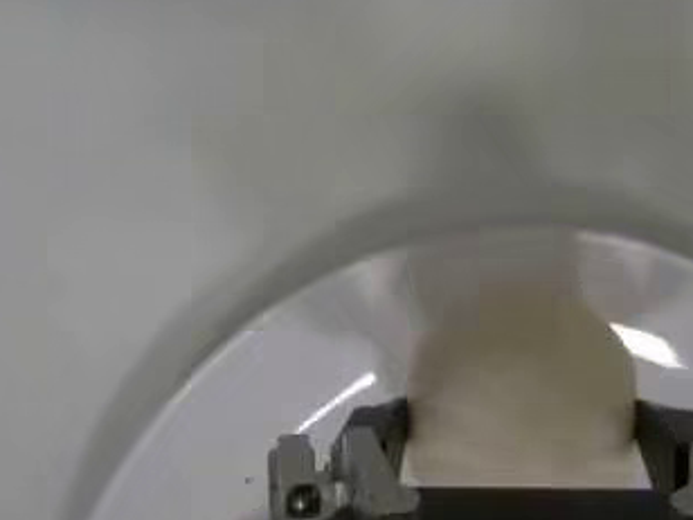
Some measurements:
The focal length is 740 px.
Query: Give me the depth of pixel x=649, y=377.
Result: Approx. 25.8 centimeters
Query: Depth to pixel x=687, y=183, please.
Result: Approx. 27.4 centimeters
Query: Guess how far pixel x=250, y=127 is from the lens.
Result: Approx. 28.4 centimeters
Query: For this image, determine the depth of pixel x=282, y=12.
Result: Approx. 28.6 centimeters
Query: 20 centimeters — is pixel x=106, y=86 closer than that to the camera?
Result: No
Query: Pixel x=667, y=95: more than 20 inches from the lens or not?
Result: No
